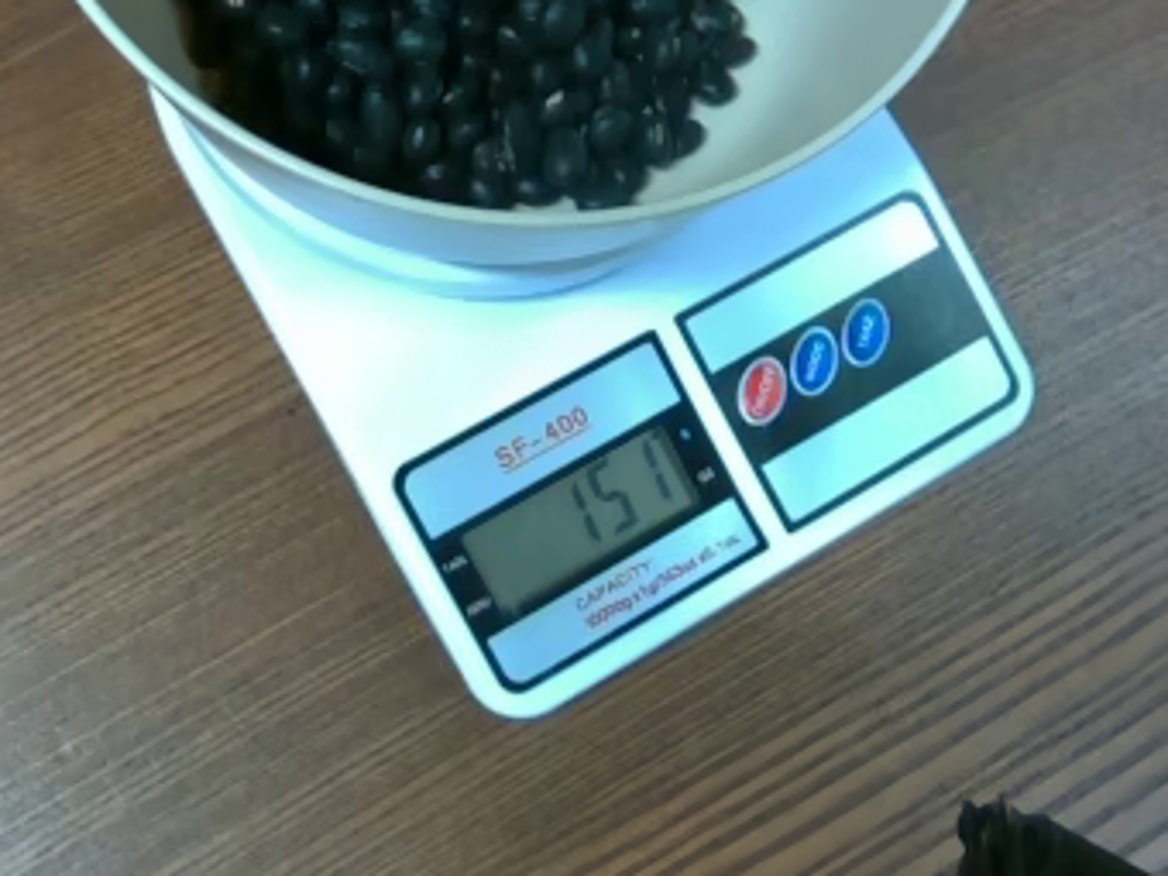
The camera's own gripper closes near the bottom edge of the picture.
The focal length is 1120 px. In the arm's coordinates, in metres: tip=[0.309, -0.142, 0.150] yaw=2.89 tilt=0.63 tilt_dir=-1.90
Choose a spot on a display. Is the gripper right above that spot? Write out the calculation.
Display: pixel (575, 534)
Where the gripper would land: (423, 733)
Error right in the picture ≈ 0.033 m
Error up in the picture ≈ 0.045 m
Picture right, in the arm's axes = (cos(yaw), sin(yaw)) = (cos(2.89), sin(2.89)) = (-0.969, 0.249)
Picture up, in the arm's axes = (-sin(yaw), cos(yaw)) = (-0.249, -0.969)
Move = error right · picture right + error up · picture up = 0.033 · (-0.969, 0.249) + 0.045 · (-0.249, -0.969) = (-0.043, -0.035) m
Target = tip + move = (0.309, -0.142) + (-0.043, -0.035) = (0.266, -0.177) m
Length of the move = √((-0.043)² + (-0.035)²) = 0.055 m
Lined up (within 0.02 m)? 0.055 ≥ 0.02, so no
